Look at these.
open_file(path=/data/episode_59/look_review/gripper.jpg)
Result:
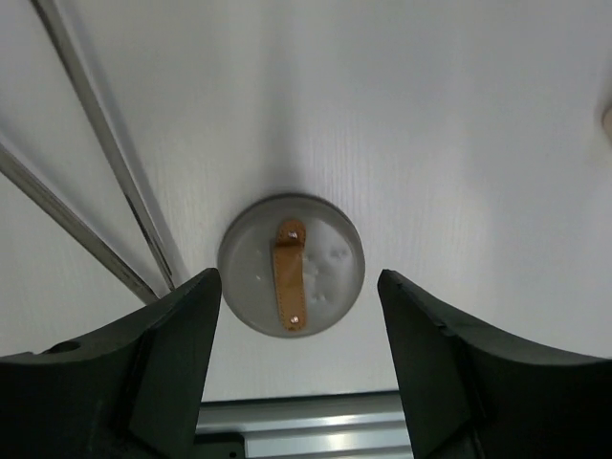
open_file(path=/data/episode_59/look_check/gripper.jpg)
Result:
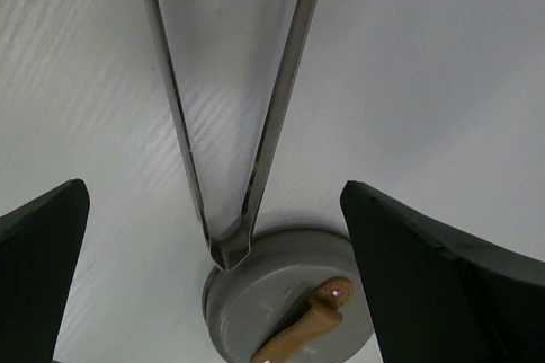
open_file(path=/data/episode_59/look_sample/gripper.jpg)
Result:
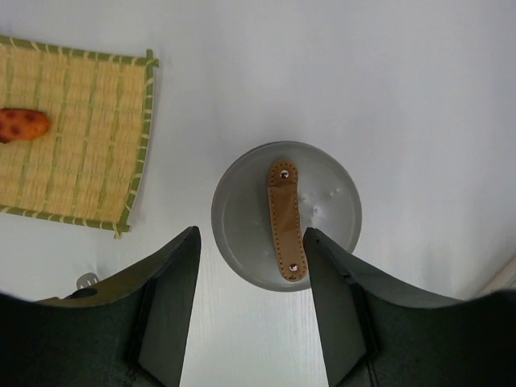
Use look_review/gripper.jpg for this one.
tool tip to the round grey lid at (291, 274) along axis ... 5.9 cm
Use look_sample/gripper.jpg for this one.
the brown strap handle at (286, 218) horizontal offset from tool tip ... Right: 2.0 cm
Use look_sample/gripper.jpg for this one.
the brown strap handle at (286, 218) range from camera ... 21.1 cm
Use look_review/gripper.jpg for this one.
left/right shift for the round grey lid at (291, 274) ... Left: 0.9 cm
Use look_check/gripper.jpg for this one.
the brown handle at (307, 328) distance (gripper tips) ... 13.4 cm
